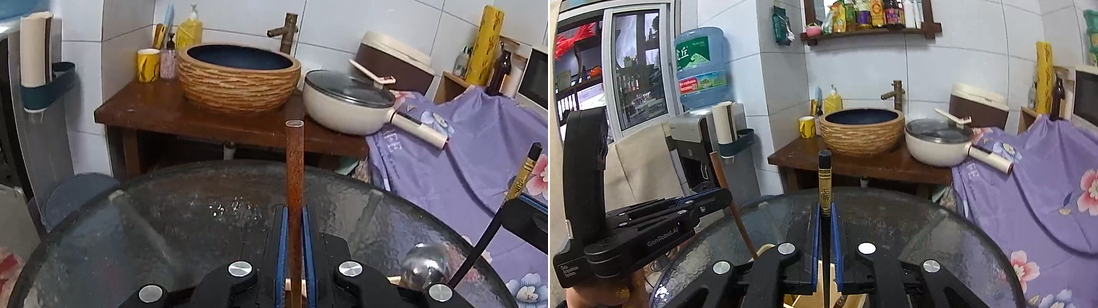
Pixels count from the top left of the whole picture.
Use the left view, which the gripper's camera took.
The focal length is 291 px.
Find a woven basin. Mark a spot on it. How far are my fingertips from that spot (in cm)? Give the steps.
Where the fingertips would meet: pixel (295, 213), depth ≈ 13.1 cm
Woven basin: pixel (240, 76), depth ≈ 71.0 cm
Ahead = object depth - fingertip depth = 71.0 - 13.1 = 57.9 cm
Right of the fingertips ≈ -14.0 cm
Down from the fingertips ≈ -19.1 cm
Total distance = √(ahead² + right² + down²) = √(57.9² + (-14.0)² + (-19.1)²) = 62.6 cm
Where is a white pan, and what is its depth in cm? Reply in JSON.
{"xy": [349, 104], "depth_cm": 75.5}
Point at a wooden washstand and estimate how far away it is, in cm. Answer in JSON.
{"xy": [202, 113], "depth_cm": 78.4}
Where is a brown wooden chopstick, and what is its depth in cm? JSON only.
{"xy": [295, 170], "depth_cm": 11.1}
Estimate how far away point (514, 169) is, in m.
0.712
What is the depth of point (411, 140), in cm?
79.5
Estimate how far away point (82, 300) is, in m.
0.245
